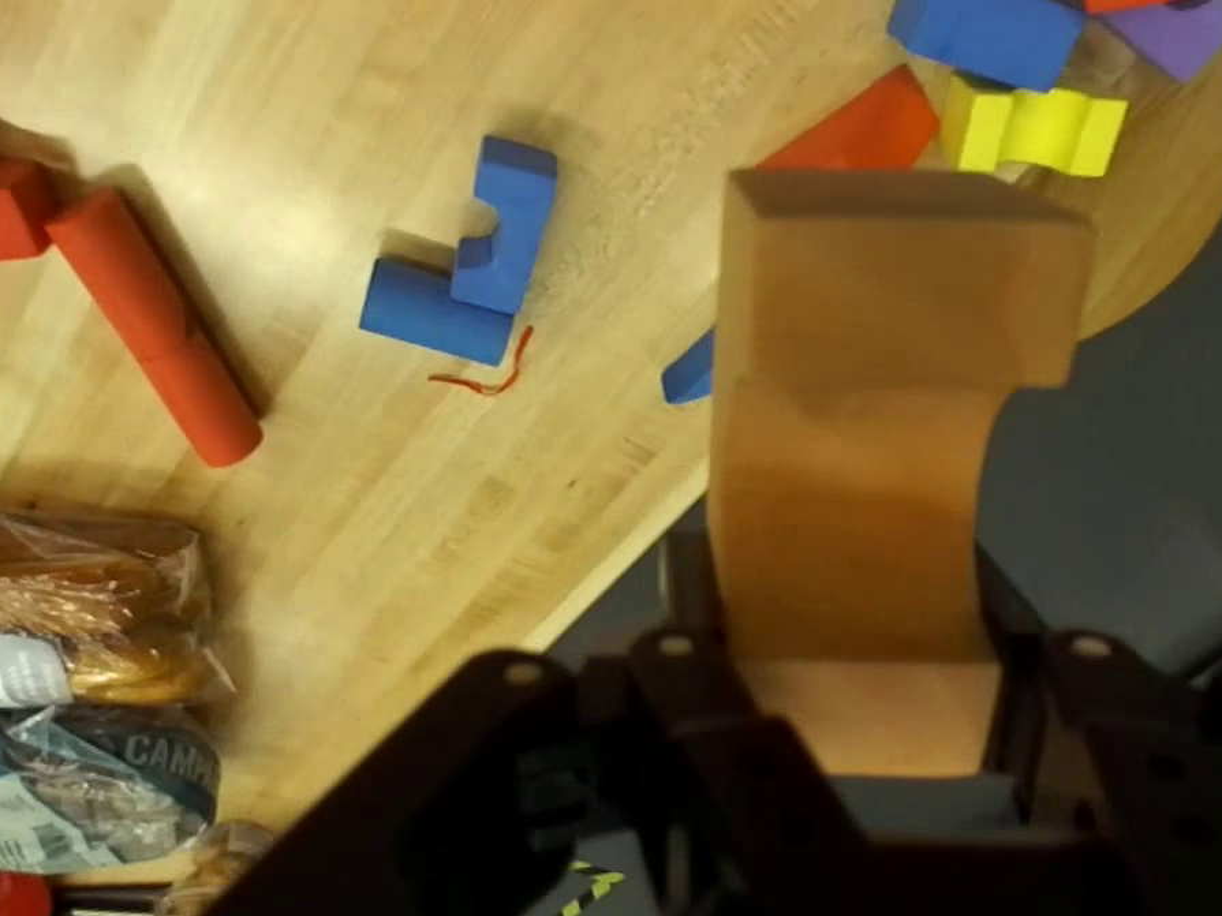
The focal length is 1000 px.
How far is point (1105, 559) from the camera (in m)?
0.790
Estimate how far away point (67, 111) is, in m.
0.473
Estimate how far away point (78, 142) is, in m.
0.483
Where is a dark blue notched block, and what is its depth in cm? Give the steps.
Pixel: (519, 168)
Edges: (486, 307), (524, 145)
Size in the image = sqrt((524 - 486)**2 + (307 - 145)**2) = 166 px
Real size ~ 8.2 cm
Depth = focal length * real size / size in the image = 1000 * 8.2 / 166 = 49.4 cm
